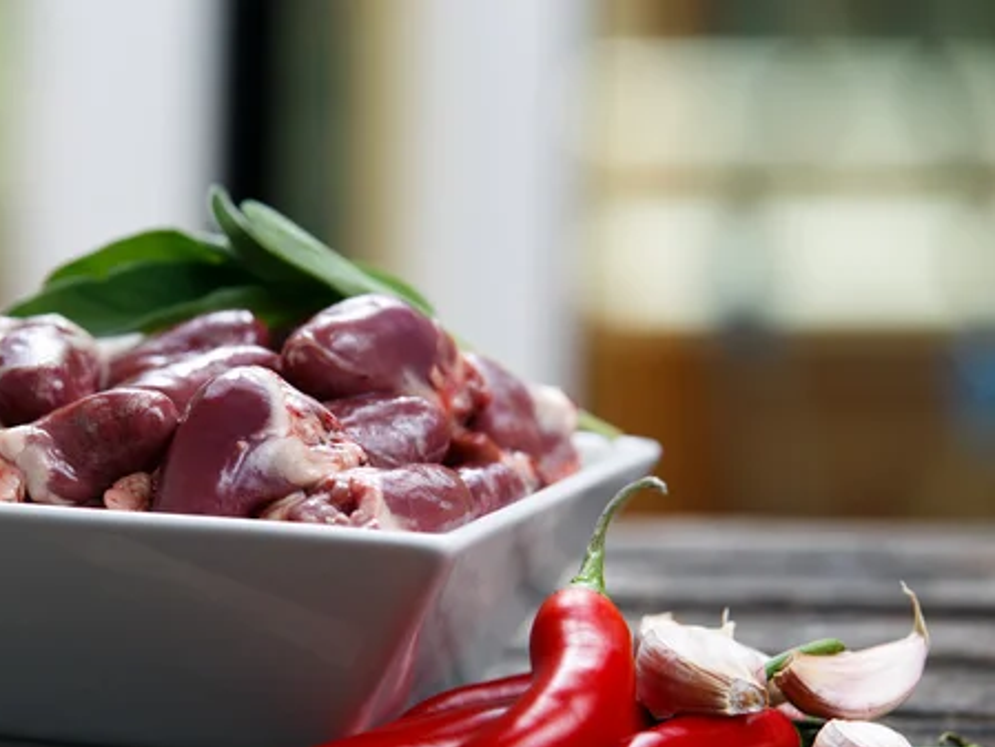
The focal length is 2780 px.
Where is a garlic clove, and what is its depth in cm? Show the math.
Pixel: (858, 677)
Edges: (776, 694), (929, 648)
Apparent span = sqrt((929 - 776)**2 + (694 - 648)**2) = 160 px
Real span ~ 3.0 cm
Depth = focal length * real span / apparent span = 2780 * 3.0 / 160 = 52.1 cm
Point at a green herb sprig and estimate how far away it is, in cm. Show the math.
Pixel: (216, 275)
Edges: (12, 307), (614, 431)
Apparent span = sqrt((614 - 12)**2 + (431 - 307)**2) = 615 px
Real span ~ 13.2 cm
Depth = focal length * real span / apparent span = 2780 * 13.2 / 615 = 59.7 cm
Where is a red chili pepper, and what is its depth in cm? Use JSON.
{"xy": [532, 725], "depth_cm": 47.9}
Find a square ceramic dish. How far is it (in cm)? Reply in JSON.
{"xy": [151, 608], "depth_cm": 48.6}
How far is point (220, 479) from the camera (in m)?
0.491
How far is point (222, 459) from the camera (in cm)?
49.1
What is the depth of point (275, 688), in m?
0.495
